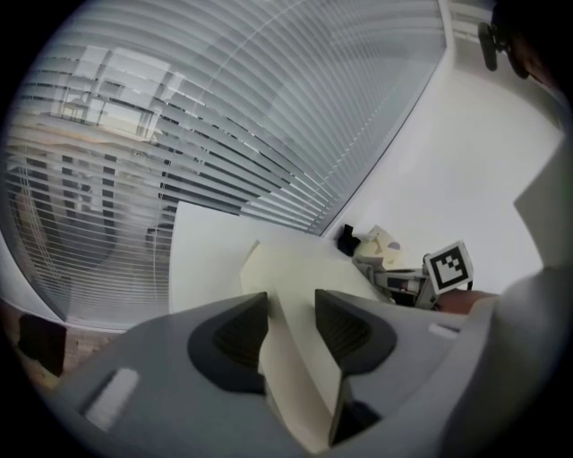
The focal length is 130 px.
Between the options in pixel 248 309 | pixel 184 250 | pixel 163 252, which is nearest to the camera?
pixel 248 309

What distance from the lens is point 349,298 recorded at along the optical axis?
7.7 cm

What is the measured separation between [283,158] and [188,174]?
8.10 inches

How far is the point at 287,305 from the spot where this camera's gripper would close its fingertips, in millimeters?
16

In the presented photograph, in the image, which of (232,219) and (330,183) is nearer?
(232,219)

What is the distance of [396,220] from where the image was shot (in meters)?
0.553

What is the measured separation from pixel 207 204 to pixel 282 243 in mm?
192

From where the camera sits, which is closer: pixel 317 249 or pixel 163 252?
pixel 163 252

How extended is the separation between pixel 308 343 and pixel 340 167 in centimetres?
46.4

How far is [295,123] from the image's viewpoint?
24.9 cm

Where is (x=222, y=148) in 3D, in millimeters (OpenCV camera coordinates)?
(-123, -151, 217)

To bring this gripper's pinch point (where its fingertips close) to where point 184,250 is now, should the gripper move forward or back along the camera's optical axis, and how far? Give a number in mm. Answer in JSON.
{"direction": "forward", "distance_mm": 33}

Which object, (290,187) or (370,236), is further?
(370,236)

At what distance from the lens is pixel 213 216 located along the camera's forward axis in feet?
0.761

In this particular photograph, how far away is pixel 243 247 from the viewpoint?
0.220 m

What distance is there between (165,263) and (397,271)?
57.0 centimetres

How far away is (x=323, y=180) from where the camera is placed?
410mm

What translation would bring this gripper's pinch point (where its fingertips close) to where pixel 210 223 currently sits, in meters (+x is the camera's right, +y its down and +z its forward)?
(-0.140, -0.062, 0.102)

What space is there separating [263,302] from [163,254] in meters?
0.345

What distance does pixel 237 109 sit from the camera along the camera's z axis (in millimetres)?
183

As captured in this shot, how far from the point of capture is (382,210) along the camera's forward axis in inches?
23.48

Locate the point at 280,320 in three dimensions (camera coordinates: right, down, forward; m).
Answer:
(-0.006, 0.072, 0.092)

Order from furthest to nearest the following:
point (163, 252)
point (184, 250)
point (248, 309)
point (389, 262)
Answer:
1. point (389, 262)
2. point (163, 252)
3. point (184, 250)
4. point (248, 309)

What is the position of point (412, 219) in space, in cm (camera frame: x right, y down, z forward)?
(58.5, -4.2, 50.4)

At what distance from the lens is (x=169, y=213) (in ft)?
0.744

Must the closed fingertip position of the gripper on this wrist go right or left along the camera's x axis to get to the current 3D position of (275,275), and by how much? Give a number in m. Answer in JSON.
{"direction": "left", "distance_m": 0.019}

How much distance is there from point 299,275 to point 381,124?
586mm
